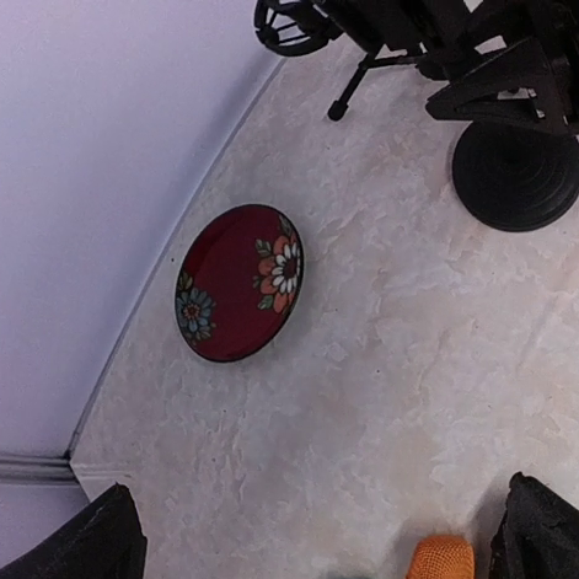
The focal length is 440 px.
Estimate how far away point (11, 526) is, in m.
0.39
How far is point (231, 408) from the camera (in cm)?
39.9
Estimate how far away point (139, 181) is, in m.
0.47
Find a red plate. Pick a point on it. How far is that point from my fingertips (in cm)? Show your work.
Where the fingertips would meet: pixel (322, 510), depth ≈ 9.4 cm
Red plate: pixel (240, 275), depth ≈ 42.6 cm
Ahead = object depth − fingertip depth = 42.6 − 9.4 = 33.2 cm
Right of the fingertips ≈ -7.7 cm
Down from the fingertips ≈ -7.0 cm
Distance = √(ahead² + right² + down²) = √(33.2² + (-7.7)² + (-7.0)²) = 34.8 cm
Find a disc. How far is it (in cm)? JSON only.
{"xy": [516, 177], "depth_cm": 30.3}
